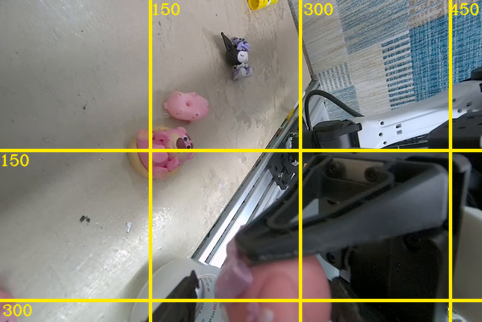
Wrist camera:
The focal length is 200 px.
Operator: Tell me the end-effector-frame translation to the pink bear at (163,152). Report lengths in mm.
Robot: left by 99, up by 14, forward by 131
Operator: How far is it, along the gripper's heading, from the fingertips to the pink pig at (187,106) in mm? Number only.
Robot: 189
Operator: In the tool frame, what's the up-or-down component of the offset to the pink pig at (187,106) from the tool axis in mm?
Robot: up by 47
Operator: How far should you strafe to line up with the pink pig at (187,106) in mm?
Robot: left by 88
